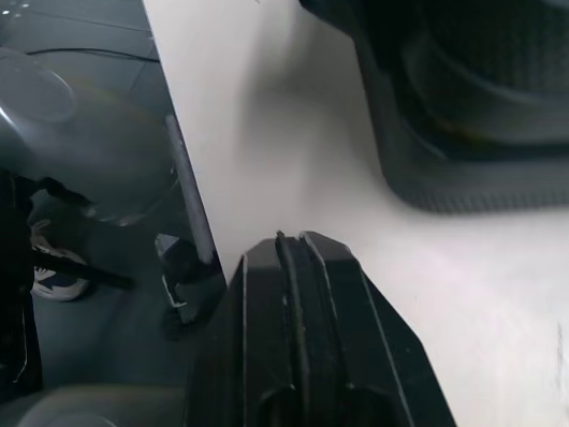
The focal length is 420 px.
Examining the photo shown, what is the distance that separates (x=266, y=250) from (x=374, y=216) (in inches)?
1.68

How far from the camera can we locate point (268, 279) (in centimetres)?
6.9

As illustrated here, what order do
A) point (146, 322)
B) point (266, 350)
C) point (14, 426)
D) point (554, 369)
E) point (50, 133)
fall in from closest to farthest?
point (266, 350)
point (554, 369)
point (14, 426)
point (50, 133)
point (146, 322)

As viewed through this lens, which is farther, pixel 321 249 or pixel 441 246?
pixel 441 246

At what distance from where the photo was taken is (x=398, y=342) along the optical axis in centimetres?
6.3

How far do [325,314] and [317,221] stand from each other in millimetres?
48

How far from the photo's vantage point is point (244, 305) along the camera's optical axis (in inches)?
2.55

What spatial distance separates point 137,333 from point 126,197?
1.817 feet

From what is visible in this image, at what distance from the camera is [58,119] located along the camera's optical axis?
0.920ft

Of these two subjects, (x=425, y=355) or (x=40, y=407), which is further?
(x=40, y=407)

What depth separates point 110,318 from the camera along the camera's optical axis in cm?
82.0

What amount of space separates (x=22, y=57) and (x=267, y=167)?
254mm

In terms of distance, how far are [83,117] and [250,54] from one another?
20.3 cm

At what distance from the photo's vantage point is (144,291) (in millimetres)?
830

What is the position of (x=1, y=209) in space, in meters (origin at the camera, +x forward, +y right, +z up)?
(0.237, -0.165, 0.002)

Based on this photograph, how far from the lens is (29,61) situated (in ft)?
0.931

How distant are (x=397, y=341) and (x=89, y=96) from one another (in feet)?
1.028

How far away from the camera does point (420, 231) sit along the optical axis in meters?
0.108

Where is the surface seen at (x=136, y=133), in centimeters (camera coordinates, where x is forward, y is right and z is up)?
(33.8, -12.0, 6.5)

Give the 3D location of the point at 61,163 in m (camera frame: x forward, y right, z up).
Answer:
(0.285, -0.155, 0.035)

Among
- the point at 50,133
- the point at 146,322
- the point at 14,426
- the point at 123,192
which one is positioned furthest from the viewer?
the point at 146,322

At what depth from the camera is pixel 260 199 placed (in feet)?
0.381

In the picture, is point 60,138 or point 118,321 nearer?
point 60,138
